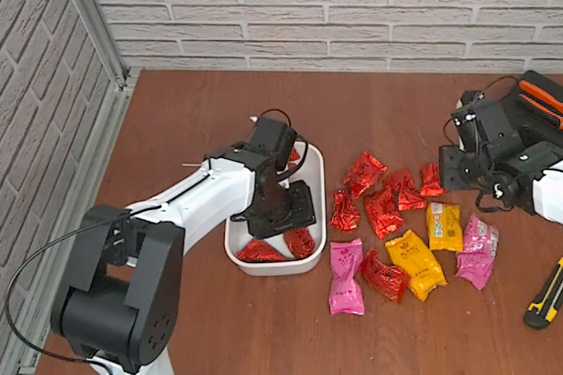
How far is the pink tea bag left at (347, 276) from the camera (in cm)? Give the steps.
Actual span ~ 11.5 cm
Edge pixels: (347, 240), (347, 313)
Span in pixels = 313 - 240 = 73 px
Focal length ~ 560 px
Distance from the camera = focal length * actual span / span in pixels = 560 * 11.5 / 73 = 88.2 cm
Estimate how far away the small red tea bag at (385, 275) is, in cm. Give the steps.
Actual span ~ 9.2 cm
Edge pixels: (364, 254), (406, 296)
Span in pixels = sqrt((406 - 364)**2 + (296 - 254)**2) = 59 px
Distance from the camera = focal length * actual span / span in pixels = 560 * 9.2 / 59 = 87.3 cm
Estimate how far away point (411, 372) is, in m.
0.840
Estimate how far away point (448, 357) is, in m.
0.858
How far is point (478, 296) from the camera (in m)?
0.920
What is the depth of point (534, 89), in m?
1.092
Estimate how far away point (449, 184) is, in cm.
82.6
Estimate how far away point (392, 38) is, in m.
1.202
